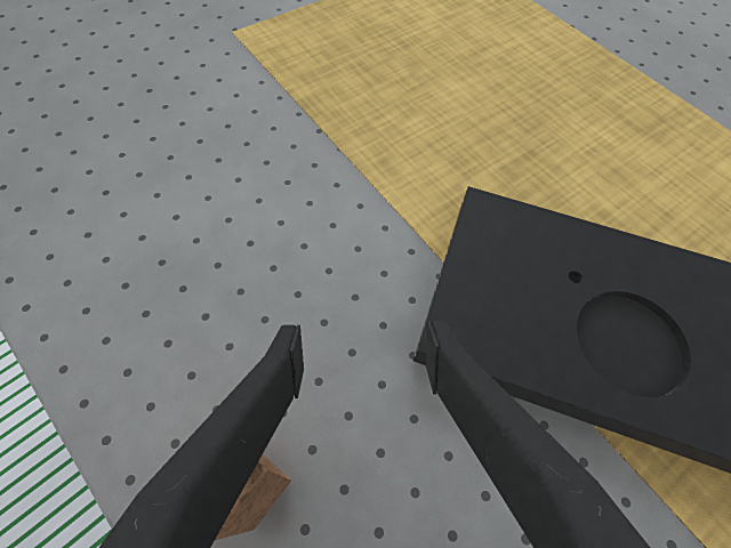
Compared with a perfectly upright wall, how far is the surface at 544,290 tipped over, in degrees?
90
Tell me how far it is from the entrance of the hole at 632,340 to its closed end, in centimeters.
0.5
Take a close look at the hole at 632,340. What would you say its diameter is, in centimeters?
5.1
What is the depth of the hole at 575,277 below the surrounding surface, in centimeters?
0.4
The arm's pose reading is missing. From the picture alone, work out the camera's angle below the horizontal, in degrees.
61
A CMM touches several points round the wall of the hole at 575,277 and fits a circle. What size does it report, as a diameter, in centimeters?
0.7
